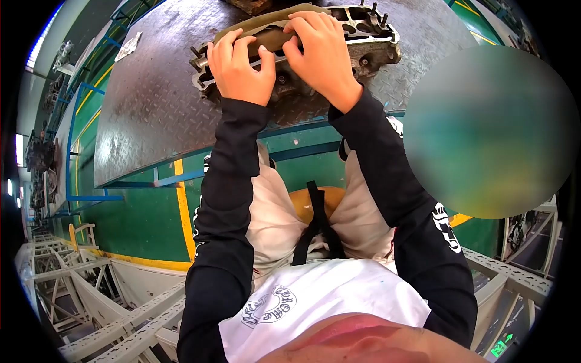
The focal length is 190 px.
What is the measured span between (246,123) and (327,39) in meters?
0.158

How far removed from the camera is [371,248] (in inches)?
14.41

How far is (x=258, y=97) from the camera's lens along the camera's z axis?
0.779 ft

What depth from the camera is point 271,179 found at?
16.08 inches

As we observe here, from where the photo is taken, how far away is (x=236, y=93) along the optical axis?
226mm

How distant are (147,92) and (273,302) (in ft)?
2.265

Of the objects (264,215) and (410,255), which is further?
(264,215)

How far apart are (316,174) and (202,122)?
61.1cm

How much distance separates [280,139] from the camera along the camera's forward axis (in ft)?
3.591

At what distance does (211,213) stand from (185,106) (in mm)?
325

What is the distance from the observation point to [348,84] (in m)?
0.211

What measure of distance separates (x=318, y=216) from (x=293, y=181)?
35.9cm

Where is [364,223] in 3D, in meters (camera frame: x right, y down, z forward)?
(0.161, 0.090, 0.356)

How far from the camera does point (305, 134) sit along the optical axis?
1.063 meters

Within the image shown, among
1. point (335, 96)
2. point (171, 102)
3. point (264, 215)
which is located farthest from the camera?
point (171, 102)

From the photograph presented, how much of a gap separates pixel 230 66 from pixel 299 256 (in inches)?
15.74

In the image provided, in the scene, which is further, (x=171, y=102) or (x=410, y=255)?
(x=171, y=102)

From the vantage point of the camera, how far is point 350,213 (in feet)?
1.298

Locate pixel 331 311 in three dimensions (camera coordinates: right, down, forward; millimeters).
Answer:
(57, 168, 189)

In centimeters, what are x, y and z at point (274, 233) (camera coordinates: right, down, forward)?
(-2.7, 11.9, 40.2)

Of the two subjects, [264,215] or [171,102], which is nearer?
[264,215]

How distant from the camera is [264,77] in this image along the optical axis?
0.225m

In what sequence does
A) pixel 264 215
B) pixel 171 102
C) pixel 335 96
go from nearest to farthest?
pixel 335 96 < pixel 264 215 < pixel 171 102
